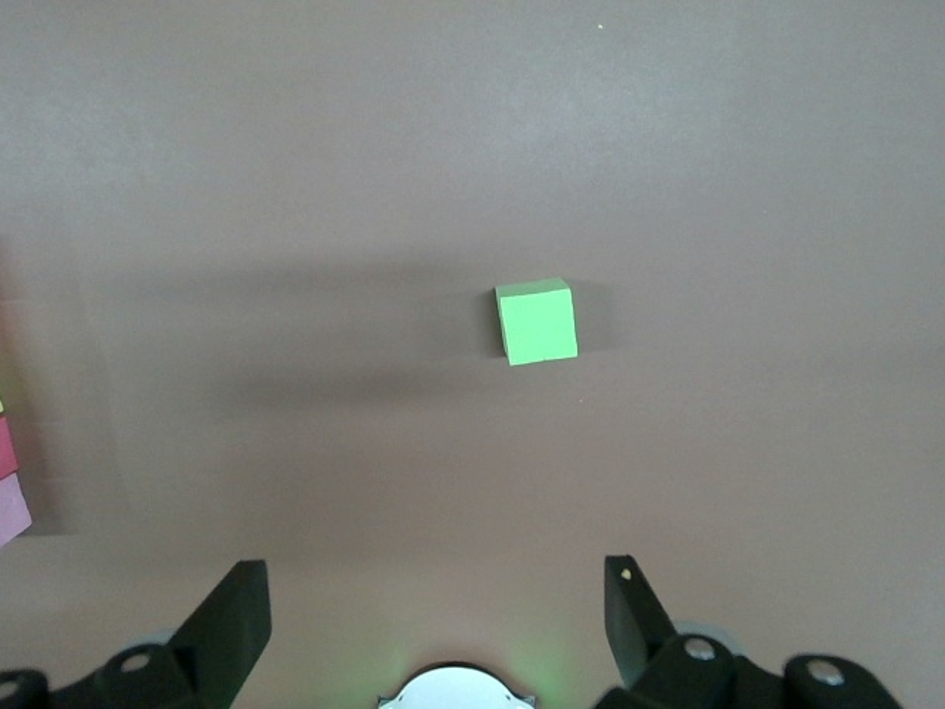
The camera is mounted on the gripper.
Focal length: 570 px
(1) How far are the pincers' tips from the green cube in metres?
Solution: 0.334 m
